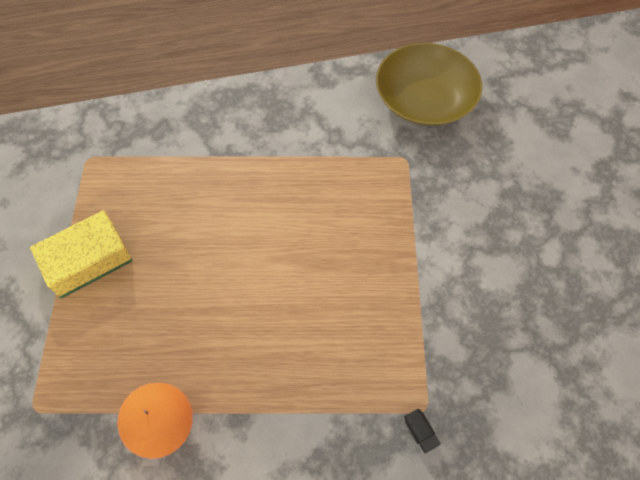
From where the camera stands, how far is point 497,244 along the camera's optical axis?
742mm

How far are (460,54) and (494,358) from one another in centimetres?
42.8

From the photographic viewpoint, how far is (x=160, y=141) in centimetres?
81.3

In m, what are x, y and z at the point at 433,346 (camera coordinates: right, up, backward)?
(0.129, -0.121, -0.681)

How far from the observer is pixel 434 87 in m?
0.853

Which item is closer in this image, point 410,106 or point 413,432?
point 413,432

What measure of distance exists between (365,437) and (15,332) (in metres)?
0.414

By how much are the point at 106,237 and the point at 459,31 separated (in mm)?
1611

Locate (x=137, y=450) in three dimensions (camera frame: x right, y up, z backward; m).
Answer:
(-0.177, -0.204, -0.581)

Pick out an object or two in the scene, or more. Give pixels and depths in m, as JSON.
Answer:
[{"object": "sponge", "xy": [80, 254], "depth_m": 0.690}, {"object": "plug", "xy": [421, 430], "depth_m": 0.621}]

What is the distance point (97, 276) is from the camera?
0.711m

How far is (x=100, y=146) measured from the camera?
2.653 ft

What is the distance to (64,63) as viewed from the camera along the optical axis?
1.905 meters

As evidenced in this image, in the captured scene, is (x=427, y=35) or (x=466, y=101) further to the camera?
(x=427, y=35)

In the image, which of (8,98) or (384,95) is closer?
(384,95)

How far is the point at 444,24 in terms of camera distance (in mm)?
1989

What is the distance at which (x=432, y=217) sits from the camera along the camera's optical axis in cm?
75.9

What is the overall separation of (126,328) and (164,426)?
154 mm
